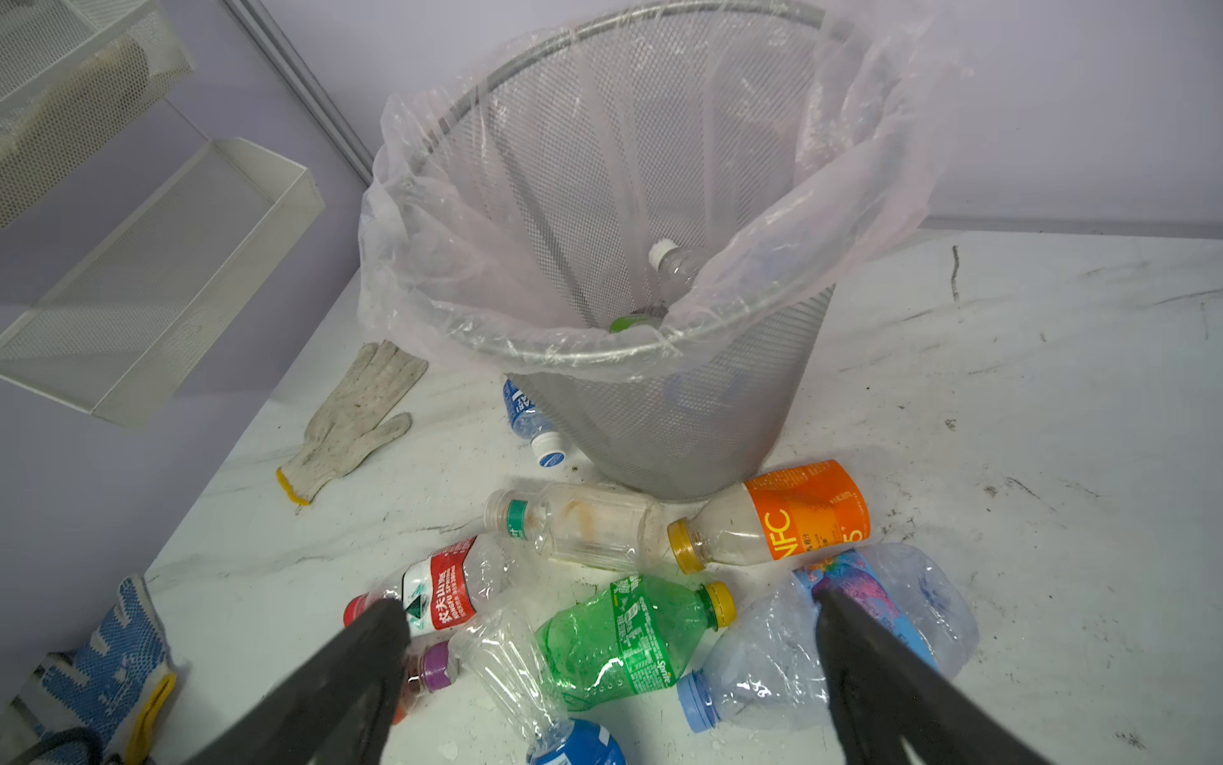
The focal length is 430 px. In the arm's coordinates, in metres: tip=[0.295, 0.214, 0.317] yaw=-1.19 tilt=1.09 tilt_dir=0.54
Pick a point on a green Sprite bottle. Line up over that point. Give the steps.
Green Sprite bottle: pixel (628, 642)
Spot straight below the gripper: (704, 661)
Offset right in the image ≈ -0.051 m
Offset up in the image ≈ 0.011 m
Image right, in the arm's axes = (cos(yaw), sin(yaw)) = (cos(-1.19), sin(-1.19)) = (0.372, -0.928)
Image up, in the arm's axes = (-sin(yaw), cos(yaw)) = (0.928, 0.372)
Move = offset right × image right + offset up × image up = -0.051 × (0.372, -0.928) + 0.011 × (0.928, 0.372) = (-0.009, 0.051) m
Target = tip + move = (0.295, 0.214) + (-0.009, 0.051) = (0.286, 0.265) m
Distance to move = √((-0.009)² + 0.051²) = 0.052 m
Lined up to begin with (within 0.02 m)? 0.052 ≥ 0.02, so no
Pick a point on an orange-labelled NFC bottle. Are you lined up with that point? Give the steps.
Orange-labelled NFC bottle: pixel (773, 517)
Spot straight below the gripper: (704, 661)
Offset right in the image ≈ 0.065 m
Offset up in the image ≈ 0.084 m
Image right, in the arm's axes = (cos(yaw), sin(yaw)) = (cos(-1.19), sin(-1.19)) = (0.372, -0.928)
Image up, in the arm's axes = (-sin(yaw), cos(yaw)) = (0.928, 0.372)
Move = offset right × image right + offset up × image up = 0.065 × (0.372, -0.928) + 0.084 × (0.928, 0.372) = (0.102, -0.029) m
Target = tip + move = (0.295, 0.214) + (0.102, -0.029) = (0.397, 0.185) m
Distance to move = √(0.102² + (-0.029)²) = 0.106 m
Lined up (within 0.02 m)? 0.106 ≥ 0.02, so no
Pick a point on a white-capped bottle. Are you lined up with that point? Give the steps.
White-capped bottle: pixel (672, 264)
Spot straight below the gripper: (704, 661)
Offset right in the image ≈ 0.016 m, after correcting for the viewing angle (in raw pixels, the point is left of the landing spot)
Offset up in the image ≈ 0.305 m
Image right, in the arm's axes = (cos(yaw), sin(yaw)) = (cos(-1.19), sin(-1.19)) = (0.372, -0.928)
Image up, in the arm's axes = (-sin(yaw), cos(yaw)) = (0.928, 0.372)
Move = offset right × image right + offset up × image up = 0.016 × (0.372, -0.928) + 0.305 × (0.928, 0.372) = (0.289, 0.099) m
Target = tip + move = (0.295, 0.214) + (0.289, 0.099) = (0.584, 0.313) m
Distance to move = √(0.289² + 0.099²) = 0.305 m
Lined up (within 0.02 m)? 0.305 ≥ 0.02, so no
